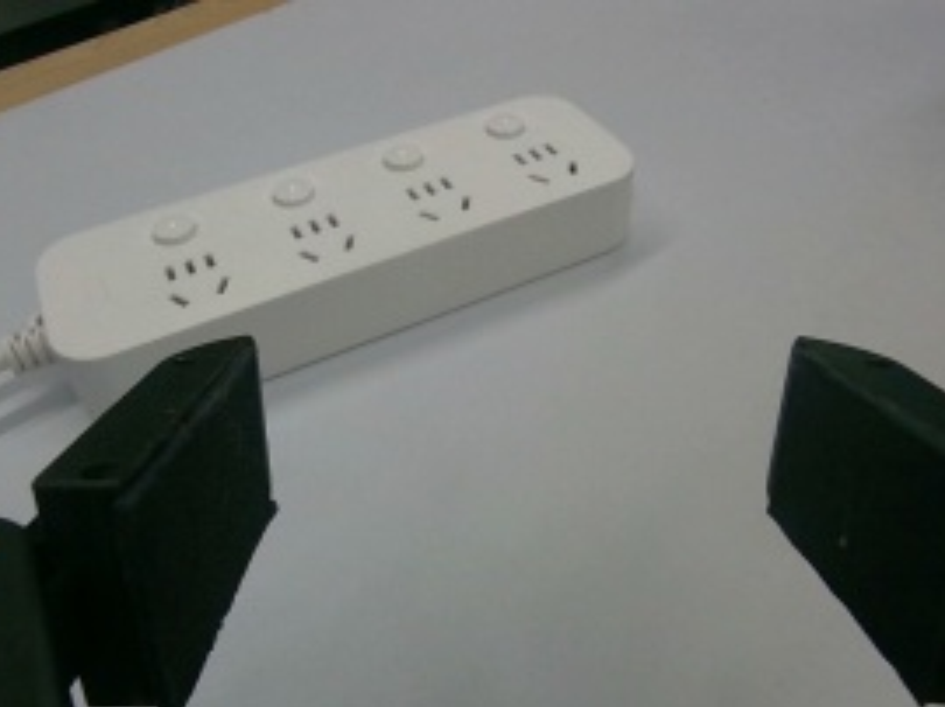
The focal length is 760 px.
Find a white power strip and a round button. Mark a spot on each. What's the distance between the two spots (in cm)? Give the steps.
White power strip: at (323, 253), depth ≈ 24.1 cm
Round button: at (173, 232), depth ≈ 24.9 cm
Gap in the image plane ≈ 5.2 cm
Depth gap = 24.9 − 24.1 = 0.8 cm
Total distance = √(gap in the image plane² + depth gap²) = √(5.2² + 0.8²) = 5.3 cm
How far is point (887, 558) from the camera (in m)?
0.088
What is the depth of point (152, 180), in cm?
33.3
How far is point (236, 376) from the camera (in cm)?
9.9
